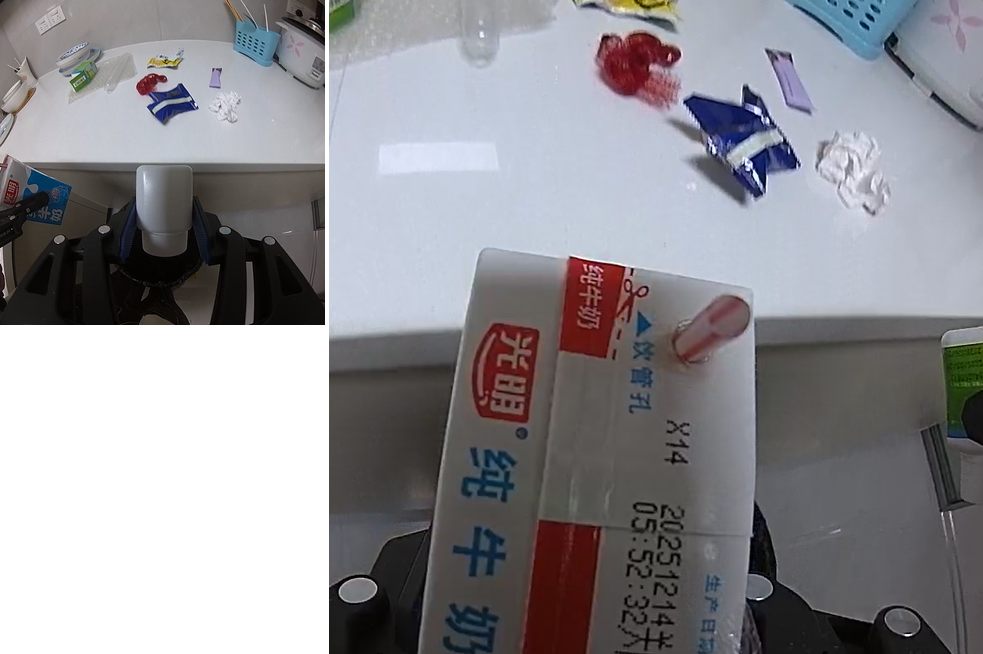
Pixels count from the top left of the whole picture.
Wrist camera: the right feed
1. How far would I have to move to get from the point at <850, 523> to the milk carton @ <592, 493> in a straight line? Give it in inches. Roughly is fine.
It's about 54 inches.
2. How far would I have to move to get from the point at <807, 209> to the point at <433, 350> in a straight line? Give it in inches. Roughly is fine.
It's about 10 inches.
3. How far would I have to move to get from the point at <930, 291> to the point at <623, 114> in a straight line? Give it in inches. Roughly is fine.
It's about 10 inches.
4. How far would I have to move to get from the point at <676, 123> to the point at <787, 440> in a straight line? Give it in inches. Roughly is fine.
It's about 24 inches.
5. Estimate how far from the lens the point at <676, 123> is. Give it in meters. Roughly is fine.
Depth: 0.33 meters.
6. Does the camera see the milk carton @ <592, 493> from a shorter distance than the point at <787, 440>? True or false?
true
